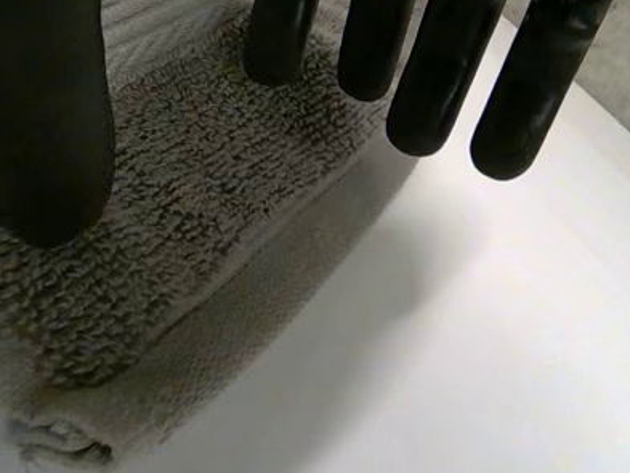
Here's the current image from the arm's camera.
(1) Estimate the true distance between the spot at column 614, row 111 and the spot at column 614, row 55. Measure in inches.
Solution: 1.9 inches
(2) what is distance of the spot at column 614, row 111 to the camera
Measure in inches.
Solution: 21.5 inches
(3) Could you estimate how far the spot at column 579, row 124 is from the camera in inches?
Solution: 18.6 inches
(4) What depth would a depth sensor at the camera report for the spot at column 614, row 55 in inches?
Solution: 21.0 inches
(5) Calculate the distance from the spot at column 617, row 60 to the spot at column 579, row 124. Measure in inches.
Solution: 4.3 inches
